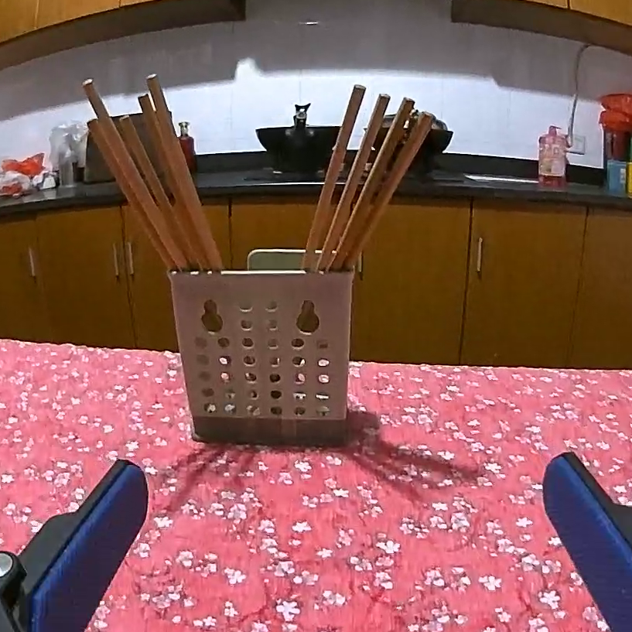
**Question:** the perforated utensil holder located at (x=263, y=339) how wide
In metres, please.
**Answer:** Probably around 0.128 metres.

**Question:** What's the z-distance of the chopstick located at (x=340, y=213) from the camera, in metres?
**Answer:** 0.300 metres.

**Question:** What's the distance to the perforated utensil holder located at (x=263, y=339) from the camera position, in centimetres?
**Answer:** It's roughly 34.3 centimetres from the lens.

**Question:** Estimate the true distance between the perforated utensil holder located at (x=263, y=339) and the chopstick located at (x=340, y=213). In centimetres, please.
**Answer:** Just about 10.8 centimetres.

